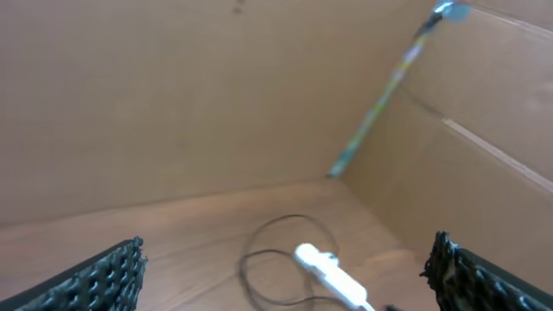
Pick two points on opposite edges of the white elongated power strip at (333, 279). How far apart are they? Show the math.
Actual span ≈ 6.3 cm
Edges: (327, 288), (342, 270)
Span in pixels = √((342 − 327)² + (288 − 270)²) = 23 px
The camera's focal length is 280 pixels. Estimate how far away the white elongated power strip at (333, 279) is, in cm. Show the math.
Distance from the camera = focal length × actual span / span in pixels = 280 × 6.3 / 23 = 76.7 cm
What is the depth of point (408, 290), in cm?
85.9
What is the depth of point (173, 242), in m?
0.678
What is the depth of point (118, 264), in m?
0.080
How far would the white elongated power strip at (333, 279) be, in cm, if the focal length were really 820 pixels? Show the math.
Distance from the camera = focal length × actual span / span in pixels = 820 × 6.3 / 23 = 224.6 cm
